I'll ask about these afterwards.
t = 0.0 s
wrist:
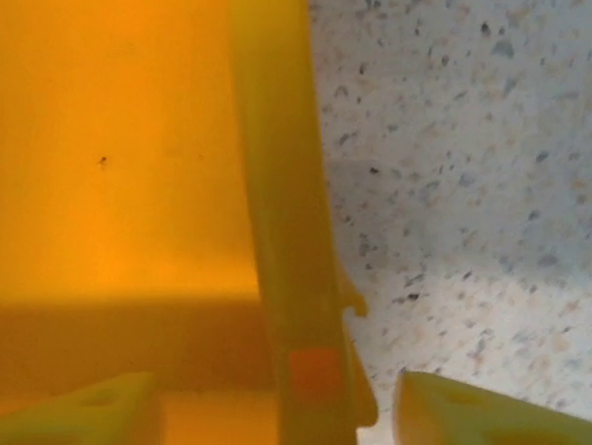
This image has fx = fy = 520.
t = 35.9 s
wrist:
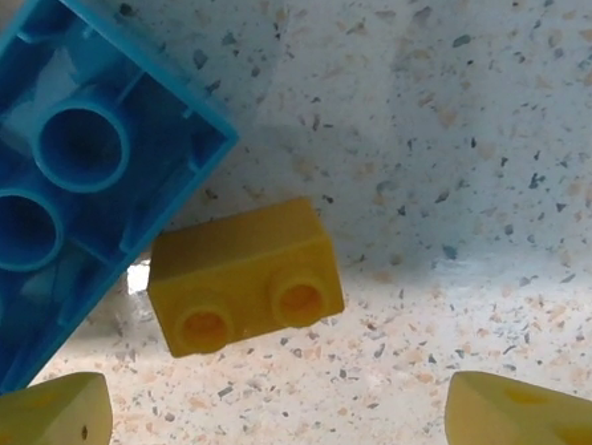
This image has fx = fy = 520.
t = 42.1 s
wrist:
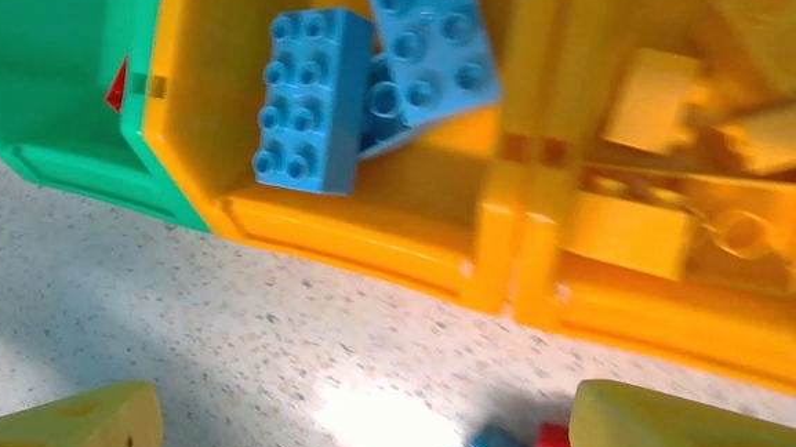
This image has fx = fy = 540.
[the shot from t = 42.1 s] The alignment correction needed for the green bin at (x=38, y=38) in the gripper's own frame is 15 cm to the left and 3 cm up.
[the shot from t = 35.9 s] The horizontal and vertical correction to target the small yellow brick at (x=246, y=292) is 1 cm to the left and 2 cm up.
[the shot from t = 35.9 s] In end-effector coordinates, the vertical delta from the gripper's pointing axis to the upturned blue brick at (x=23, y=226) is 3 cm up.
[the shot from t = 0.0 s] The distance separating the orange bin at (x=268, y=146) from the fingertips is 5 cm.
